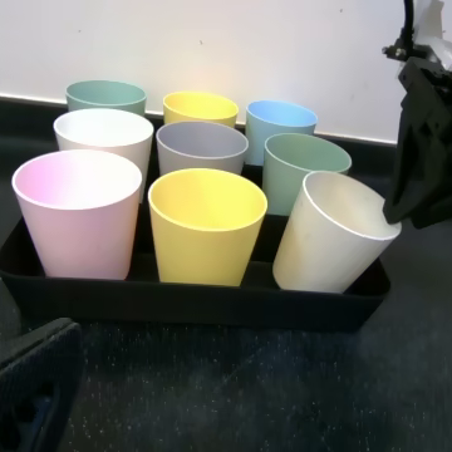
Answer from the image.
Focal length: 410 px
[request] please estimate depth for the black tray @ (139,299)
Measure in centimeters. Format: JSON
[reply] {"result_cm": 26.4}
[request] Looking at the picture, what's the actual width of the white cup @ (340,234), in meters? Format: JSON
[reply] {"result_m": 0.063}
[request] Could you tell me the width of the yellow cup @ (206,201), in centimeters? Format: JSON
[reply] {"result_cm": 6.6}
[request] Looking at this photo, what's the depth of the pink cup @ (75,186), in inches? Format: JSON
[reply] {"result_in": 11.1}
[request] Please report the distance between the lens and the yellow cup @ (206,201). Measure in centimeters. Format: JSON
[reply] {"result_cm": 29.0}
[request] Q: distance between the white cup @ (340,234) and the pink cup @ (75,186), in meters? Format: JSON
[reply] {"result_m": 0.184}
